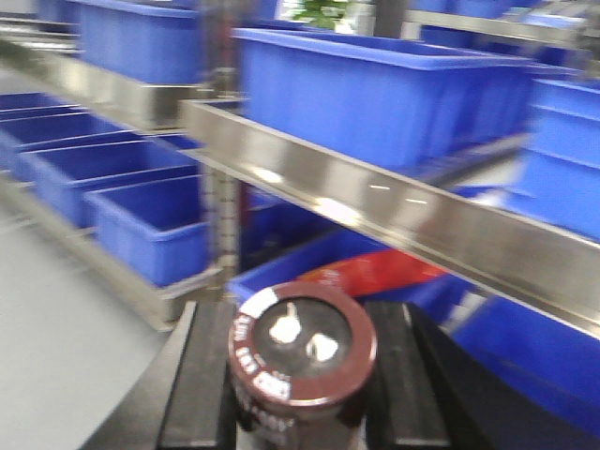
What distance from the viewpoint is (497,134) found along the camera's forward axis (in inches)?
34.63

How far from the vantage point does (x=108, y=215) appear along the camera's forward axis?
4.408 feet

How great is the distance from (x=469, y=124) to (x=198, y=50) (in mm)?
612

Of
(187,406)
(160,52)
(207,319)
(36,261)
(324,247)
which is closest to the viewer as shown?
(187,406)

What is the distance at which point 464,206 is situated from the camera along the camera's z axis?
1.868ft

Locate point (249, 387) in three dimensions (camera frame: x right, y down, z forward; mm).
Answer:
(-10, 35, 91)

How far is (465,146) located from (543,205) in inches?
10.91

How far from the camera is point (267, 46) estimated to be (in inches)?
30.97

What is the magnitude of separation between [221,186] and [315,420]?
41.92 inches

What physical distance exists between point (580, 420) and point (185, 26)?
3.996 ft

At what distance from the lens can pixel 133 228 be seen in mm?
1277

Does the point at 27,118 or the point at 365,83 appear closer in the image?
the point at 365,83

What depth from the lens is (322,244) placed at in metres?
1.336

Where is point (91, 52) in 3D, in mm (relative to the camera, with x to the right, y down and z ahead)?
(-521, -397, 1174)

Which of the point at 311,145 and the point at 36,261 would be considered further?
the point at 36,261

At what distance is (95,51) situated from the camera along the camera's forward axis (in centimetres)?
116.0

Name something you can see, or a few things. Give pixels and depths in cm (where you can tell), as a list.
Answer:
- stainless-steel shelf (375, 207): 66.2 cm
- blue bin (151, 226)
- cylindrical capacitor (302, 352): 9.8 cm

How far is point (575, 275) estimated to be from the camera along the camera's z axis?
1.661 ft
